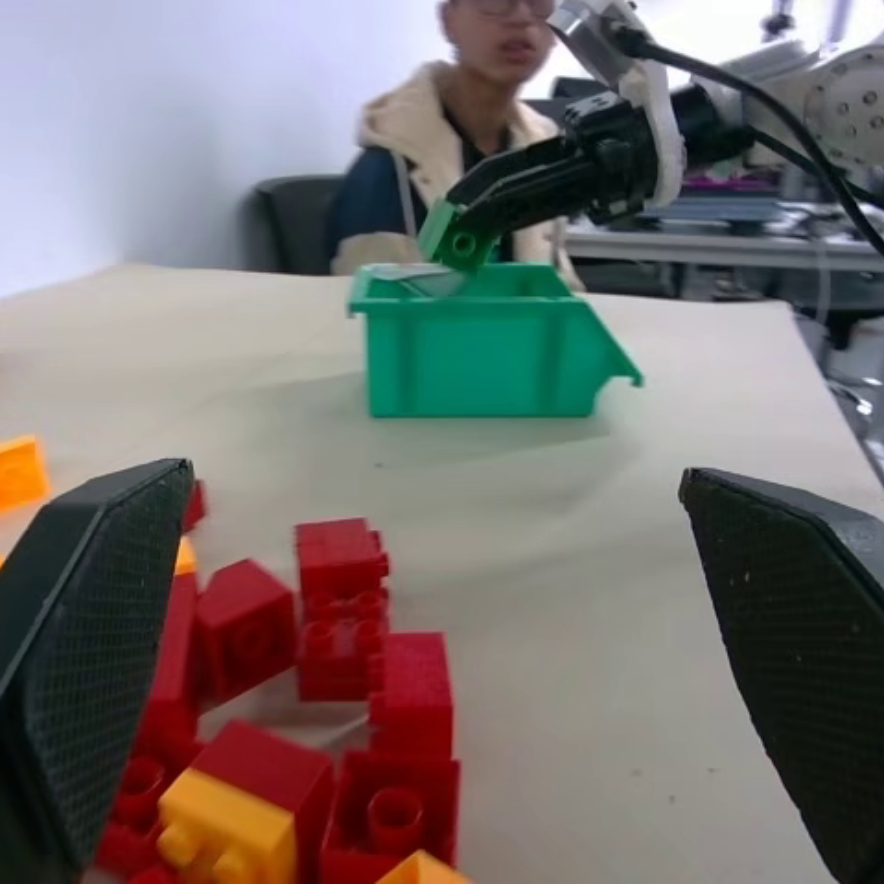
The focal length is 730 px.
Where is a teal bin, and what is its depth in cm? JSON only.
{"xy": [549, 367], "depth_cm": 43.4}
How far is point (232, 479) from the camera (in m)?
0.376
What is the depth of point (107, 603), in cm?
7.3
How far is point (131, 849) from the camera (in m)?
0.163
